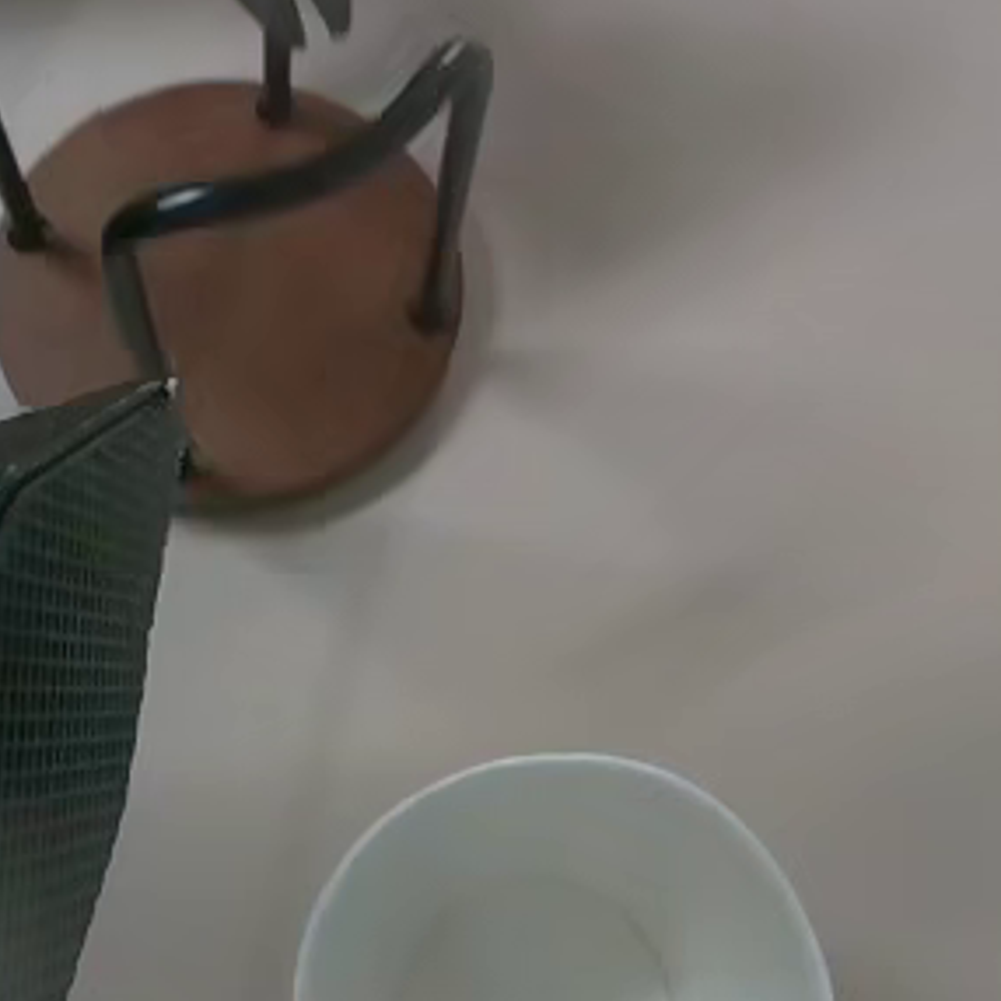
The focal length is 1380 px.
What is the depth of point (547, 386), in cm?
31.2
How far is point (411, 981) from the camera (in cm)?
25.3
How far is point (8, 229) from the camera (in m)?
0.313
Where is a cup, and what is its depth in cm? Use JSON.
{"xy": [561, 943], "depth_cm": 25.6}
